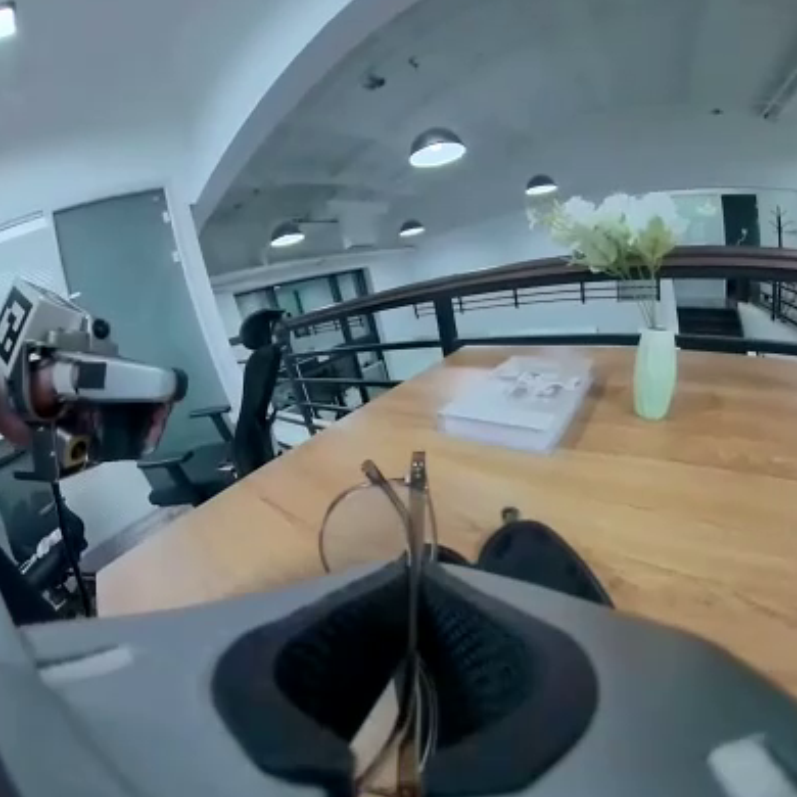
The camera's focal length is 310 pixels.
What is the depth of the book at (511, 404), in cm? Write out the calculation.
Actual size ≈ 19.9 cm
Opposite edges: (446, 404), (579, 404)
Apparent size = 579 − 446 = 133 px
Depth = focal length × actual size / apparent size = 310 × 19.9 / 133 = 46.4 cm
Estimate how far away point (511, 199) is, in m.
4.655
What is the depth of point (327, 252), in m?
5.388
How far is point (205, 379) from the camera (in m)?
2.240
